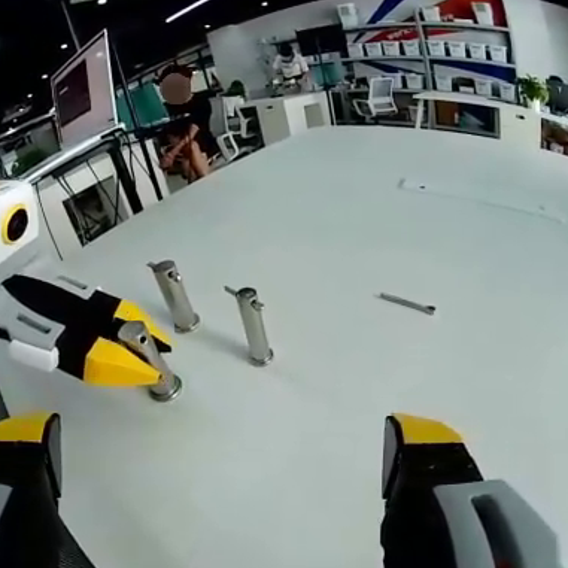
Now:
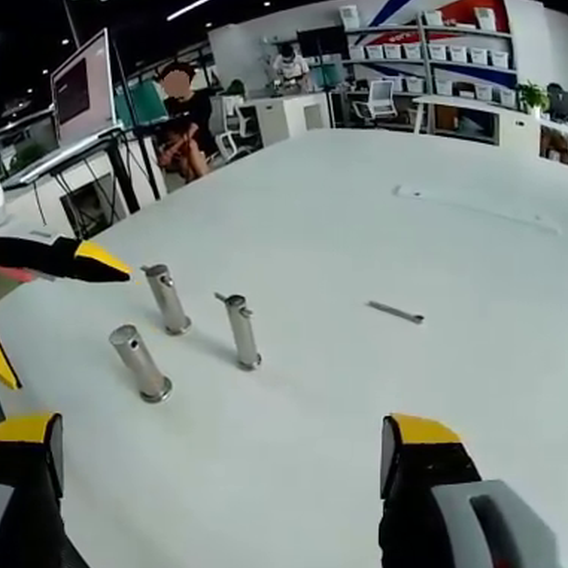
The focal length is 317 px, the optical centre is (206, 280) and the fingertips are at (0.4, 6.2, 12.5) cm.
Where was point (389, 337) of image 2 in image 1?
[399, 329]
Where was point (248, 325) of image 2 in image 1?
[259, 318]
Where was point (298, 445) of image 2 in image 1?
[312, 440]
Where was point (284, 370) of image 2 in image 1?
[294, 365]
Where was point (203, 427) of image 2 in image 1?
[214, 424]
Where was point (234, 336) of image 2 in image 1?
[245, 330]
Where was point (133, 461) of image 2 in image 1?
[143, 461]
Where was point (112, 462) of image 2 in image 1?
[121, 462]
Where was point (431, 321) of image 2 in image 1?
[442, 312]
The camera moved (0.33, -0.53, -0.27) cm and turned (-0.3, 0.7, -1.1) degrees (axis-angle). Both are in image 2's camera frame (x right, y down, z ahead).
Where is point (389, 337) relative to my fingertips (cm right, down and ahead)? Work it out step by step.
Same point in image 1: (399, 329)
Lens distortion: too large to triangulate
Depth: about 21.9 cm
Right of the camera: about 14.5 cm
Down from the camera: about 4.5 cm
Offset = (right, down, depth) - fingertips = (14.5, 4.5, 21.9) - (0.4, 6.2, 12.5) = (14.1, -1.7, 9.4) cm
Between the fingers? no
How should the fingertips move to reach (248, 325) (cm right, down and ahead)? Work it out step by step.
Same point in image 1: (259, 318)
Lens distortion: small
Corrected for the turn = (259, 318) rotated by (0.3, -0.7, 1.1) degrees = (254, 317)
Disparity in y = 317 - 325 = -8 px, too small to triangulate
Depth: about 21.1 cm
Right of the camera = (x - centre x) * depth / focal length = (248 - 206) * 21.1 / 317 = 2.8 cm
Down from the camera = (y - centre y) * depth / focal length = (325 - 280) * 21.1 / 317 = 3.0 cm
Offset = (right, down, depth) - fingertips = (2.8, 3.0, 21.1) - (0.4, 6.2, 12.5) = (2.4, -3.2, 8.6) cm
Between the fingers? no
